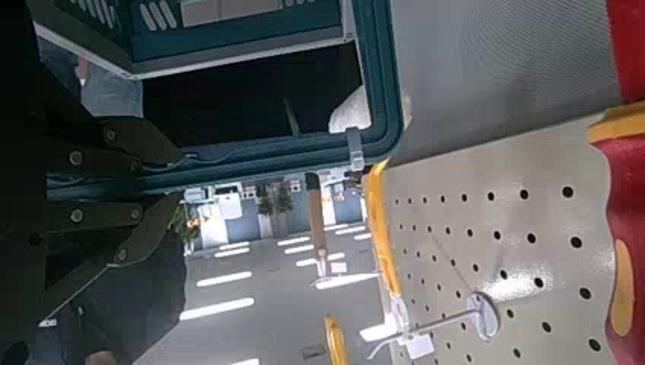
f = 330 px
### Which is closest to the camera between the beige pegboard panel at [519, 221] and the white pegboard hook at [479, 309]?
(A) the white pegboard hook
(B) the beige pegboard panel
B

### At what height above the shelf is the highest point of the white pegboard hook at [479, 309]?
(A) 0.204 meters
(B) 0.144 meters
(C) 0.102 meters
C

